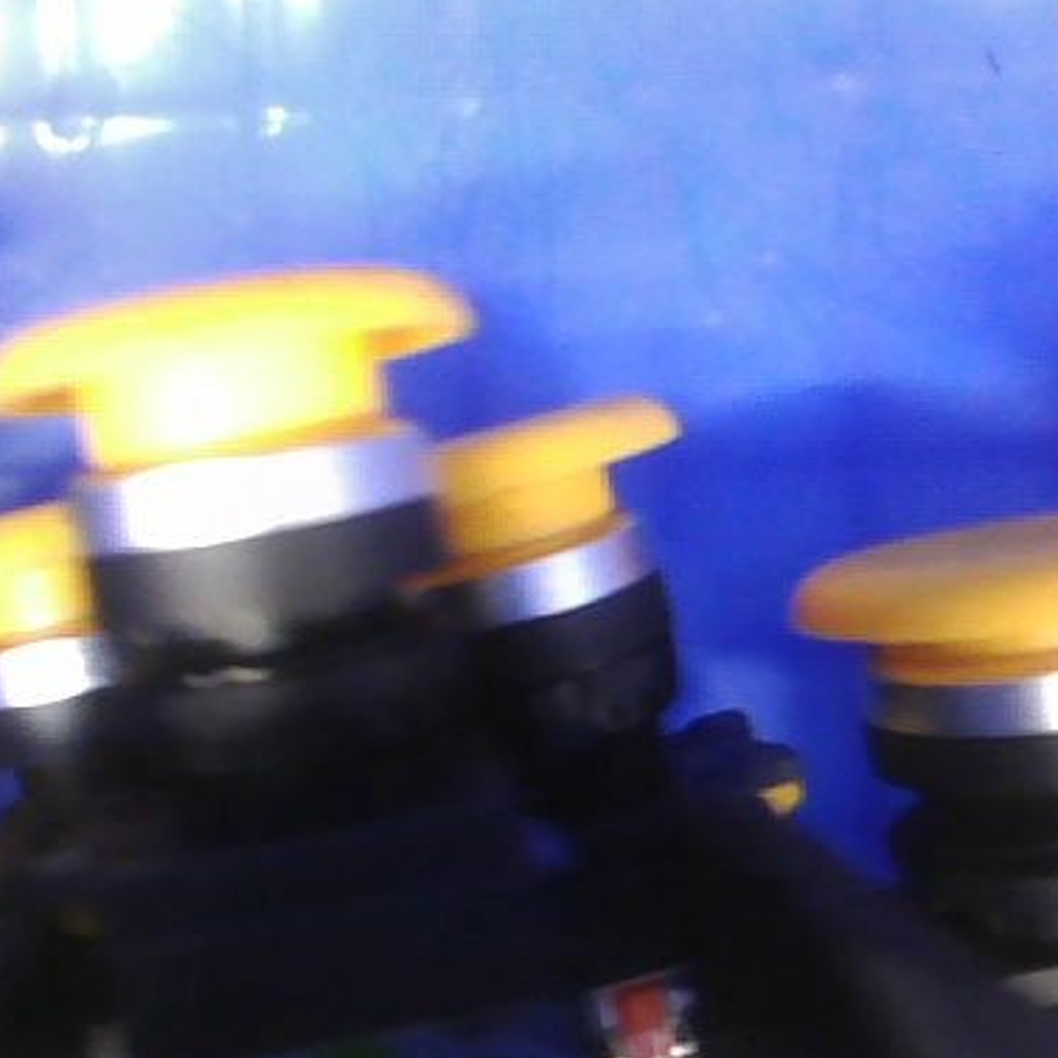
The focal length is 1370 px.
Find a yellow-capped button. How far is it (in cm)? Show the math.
Position in the image: (245, 363)
Edge pixels: (209, 284), (236, 453)
Apparent span = sqrt((236 - 209)**2 + (453 - 284)**2) = 171 px
Actual span ~ 1.2 cm
Distance from the camera = focal length * actual span / apparent span = 1370 * 1.2 / 171 = 9.6 cm
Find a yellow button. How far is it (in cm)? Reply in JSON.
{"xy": [9, 571], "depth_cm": 12.4}
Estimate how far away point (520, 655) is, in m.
0.12
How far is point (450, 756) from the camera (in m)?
0.10
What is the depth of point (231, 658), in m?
0.10
